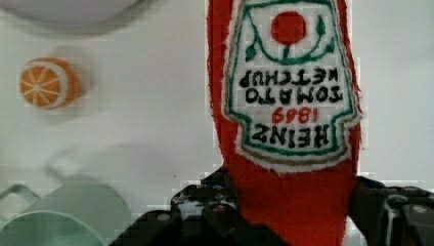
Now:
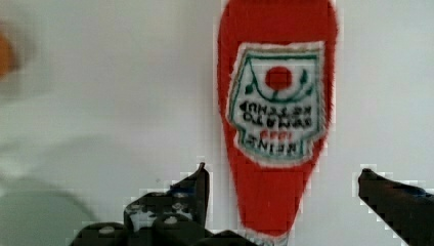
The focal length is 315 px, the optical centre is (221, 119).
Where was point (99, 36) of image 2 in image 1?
[141, 50]
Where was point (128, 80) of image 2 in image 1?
[162, 81]
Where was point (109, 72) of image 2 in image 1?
[149, 75]
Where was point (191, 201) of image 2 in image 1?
on the gripper
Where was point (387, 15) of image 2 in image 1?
hidden
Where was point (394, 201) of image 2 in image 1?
on the gripper
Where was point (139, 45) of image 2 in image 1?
[169, 56]
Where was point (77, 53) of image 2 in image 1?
[126, 62]
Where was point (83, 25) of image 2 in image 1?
[130, 42]
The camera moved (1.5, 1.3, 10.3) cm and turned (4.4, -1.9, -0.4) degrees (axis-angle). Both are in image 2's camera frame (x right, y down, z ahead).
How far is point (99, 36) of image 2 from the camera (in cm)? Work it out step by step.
Same point in image 1: (141, 50)
Lens distortion: small
Corrected for the turn = (141, 50) rotated by (-4.4, 1.9, 0.4) degrees = (153, 75)
Shift in x = 153 - 99 = 54 px
Pixels from centre = 153 - 221 = -68 px
Depth = (focal length * move right - pixels from centre * move ahead) / shift = (315 * 1.5 - (-68) * 10.3) / 54 = (472.5 - (-700.4)) / 54 = 1172.9 / 54 = 21.7 cm
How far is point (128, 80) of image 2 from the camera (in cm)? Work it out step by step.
Same point in image 1: (162, 81)
Lens distortion: small
Corrected for the turn = (162, 81) rotated by (-4.4, 1.9, 0.4) degrees = (173, 105)
Shift in x = 173 - 128 = 45 px
Pixels from centre = 173 - 221 = -48 px
Depth = (focal length * move right - pixels from centre * move ahead) / shift = (315 * 1.5 - (-48) * 10.3) / 45 = (472.5 - (-494.4)) / 45 = 966.9 / 45 = 21.5 cm
